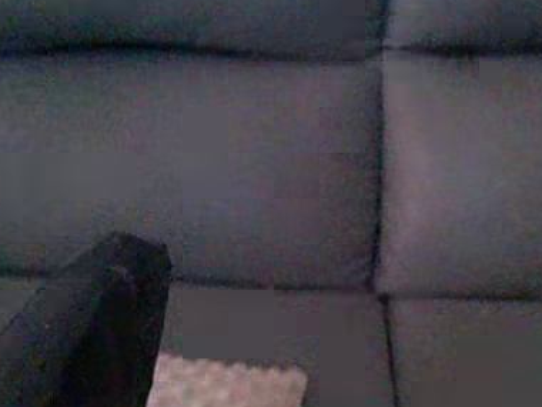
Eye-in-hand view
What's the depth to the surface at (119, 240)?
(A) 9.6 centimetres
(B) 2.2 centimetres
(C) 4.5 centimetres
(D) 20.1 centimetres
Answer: A
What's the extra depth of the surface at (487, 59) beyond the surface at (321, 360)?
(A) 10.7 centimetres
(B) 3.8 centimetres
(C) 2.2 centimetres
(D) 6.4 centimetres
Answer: A
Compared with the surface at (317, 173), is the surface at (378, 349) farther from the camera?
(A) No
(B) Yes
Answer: A
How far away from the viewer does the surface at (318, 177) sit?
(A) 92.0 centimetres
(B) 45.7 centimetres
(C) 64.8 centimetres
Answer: C
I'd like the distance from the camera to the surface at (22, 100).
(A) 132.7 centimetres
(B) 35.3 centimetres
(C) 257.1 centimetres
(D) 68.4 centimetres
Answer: D
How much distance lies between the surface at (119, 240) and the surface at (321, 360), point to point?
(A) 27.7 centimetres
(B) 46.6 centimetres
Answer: B
